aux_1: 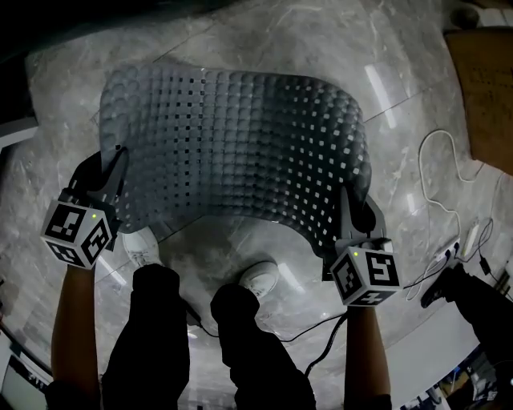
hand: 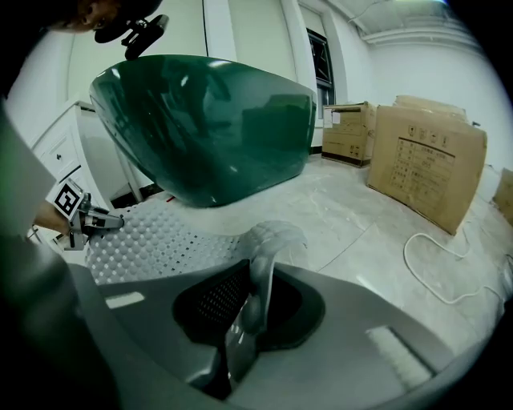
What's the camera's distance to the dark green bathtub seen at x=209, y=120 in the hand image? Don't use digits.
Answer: thirty-two centimetres
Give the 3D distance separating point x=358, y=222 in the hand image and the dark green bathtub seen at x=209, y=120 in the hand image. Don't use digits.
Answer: sixty centimetres
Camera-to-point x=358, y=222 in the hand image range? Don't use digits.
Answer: thirty-five centimetres
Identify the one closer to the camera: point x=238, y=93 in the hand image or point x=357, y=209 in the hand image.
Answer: point x=238, y=93 in the hand image
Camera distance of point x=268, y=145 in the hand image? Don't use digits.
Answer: fifty centimetres
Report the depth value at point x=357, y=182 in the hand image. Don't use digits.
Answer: fifty-nine centimetres
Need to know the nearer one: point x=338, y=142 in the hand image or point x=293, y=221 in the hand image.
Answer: point x=293, y=221 in the hand image
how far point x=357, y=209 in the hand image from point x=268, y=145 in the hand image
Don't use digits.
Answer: forty-six centimetres
